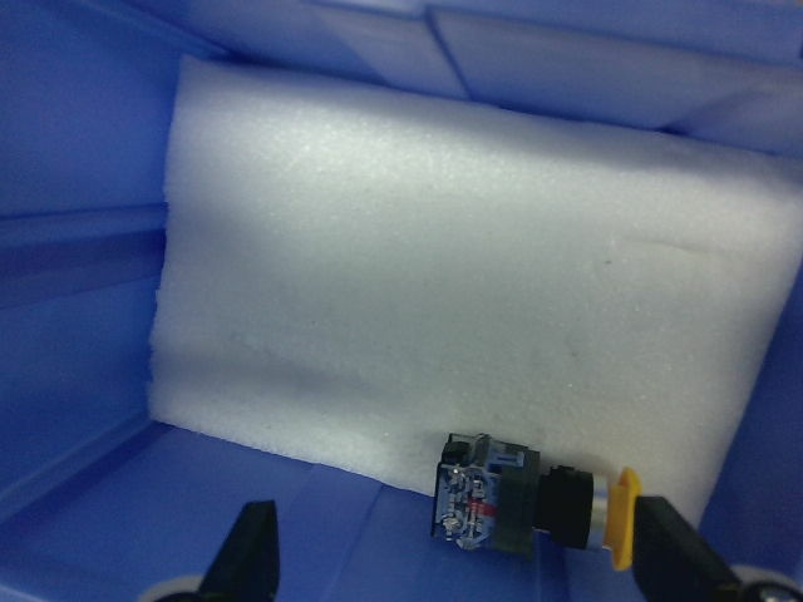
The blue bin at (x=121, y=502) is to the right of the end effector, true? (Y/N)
N

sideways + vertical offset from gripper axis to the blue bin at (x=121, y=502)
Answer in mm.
121 to the left, then 25 down

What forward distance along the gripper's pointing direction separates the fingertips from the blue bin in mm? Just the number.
58

